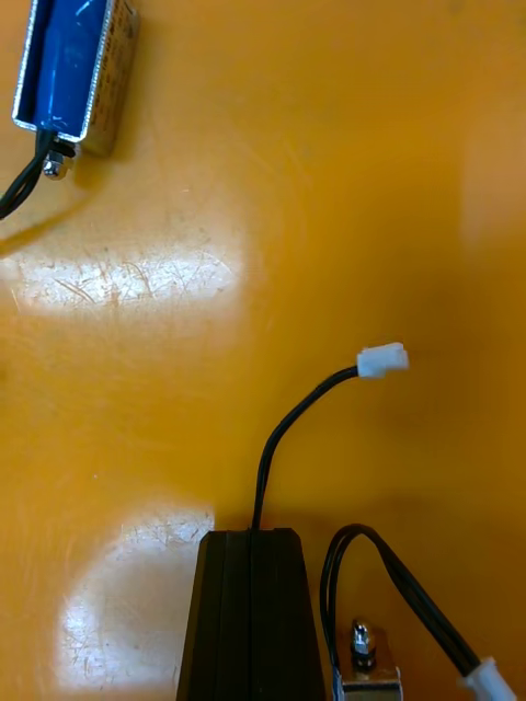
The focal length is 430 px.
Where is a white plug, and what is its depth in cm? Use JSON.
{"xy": [377, 362], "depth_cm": 9.8}
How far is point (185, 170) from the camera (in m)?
0.10
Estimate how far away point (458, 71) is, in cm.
9.0
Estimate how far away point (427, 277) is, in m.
0.10
